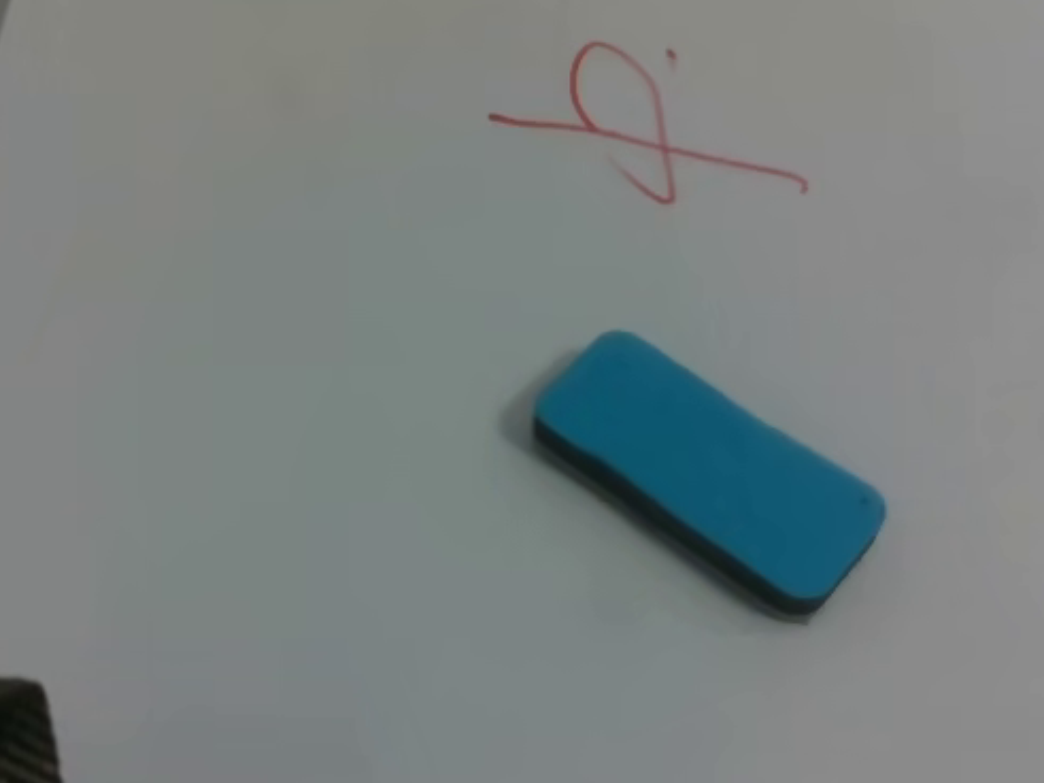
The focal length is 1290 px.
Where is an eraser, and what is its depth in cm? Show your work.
Pixel: (743, 494)
Opposite edges: (562, 374), (852, 567)
Size in pixels = sqrt((852 - 562)**2 + (567 - 374)**2) = 348 px
Real size ~ 10.7 cm
Depth = focal length * real size / size in pixels = 1290 * 10.7 / 348 = 39.7 cm
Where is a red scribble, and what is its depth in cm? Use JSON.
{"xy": [585, 126], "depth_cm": 47.6}
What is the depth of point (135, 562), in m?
0.400
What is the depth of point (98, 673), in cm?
38.5
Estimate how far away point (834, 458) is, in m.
0.424
